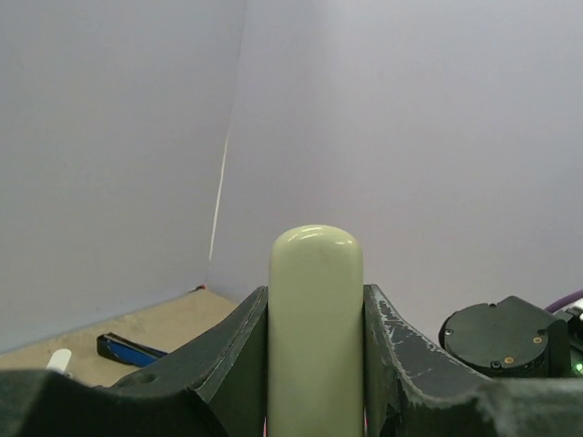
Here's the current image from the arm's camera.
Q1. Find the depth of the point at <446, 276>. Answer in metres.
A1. 0.726

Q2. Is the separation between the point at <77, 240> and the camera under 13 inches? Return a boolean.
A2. false

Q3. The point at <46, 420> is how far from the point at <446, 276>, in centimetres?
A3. 75.1

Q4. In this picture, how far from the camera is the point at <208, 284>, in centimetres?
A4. 103.0

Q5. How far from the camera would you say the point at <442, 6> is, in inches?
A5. 27.4

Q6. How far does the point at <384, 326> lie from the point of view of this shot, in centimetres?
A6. 10.0

